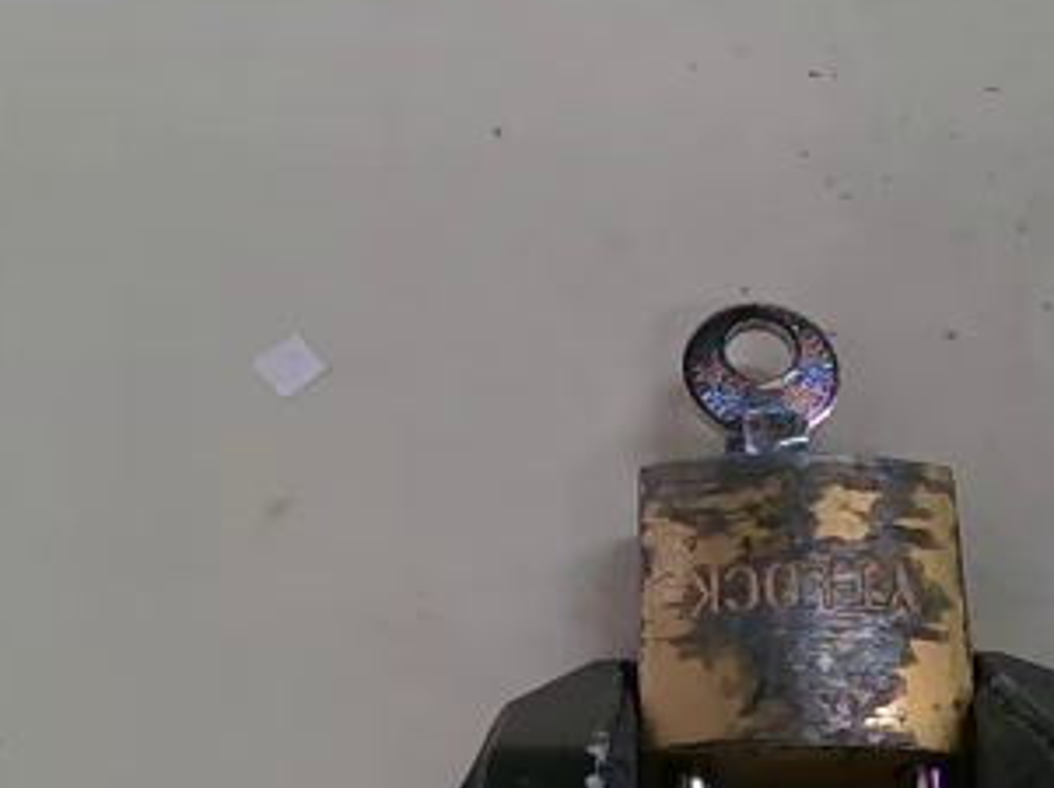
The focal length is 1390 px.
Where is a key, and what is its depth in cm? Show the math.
Pixel: (758, 379)
Edges: (684, 378), (838, 378)
Apparent size = 838 - 684 = 154 px
True size: about 1.3 cm
Distance from the camera = focal length * true size / apparent size = 1390 * 1.3 / 154 = 11.7 cm
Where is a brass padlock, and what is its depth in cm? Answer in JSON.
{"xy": [803, 607], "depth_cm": 10.1}
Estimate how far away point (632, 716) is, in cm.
10.0
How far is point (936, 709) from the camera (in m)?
0.10
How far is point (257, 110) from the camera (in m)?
0.13
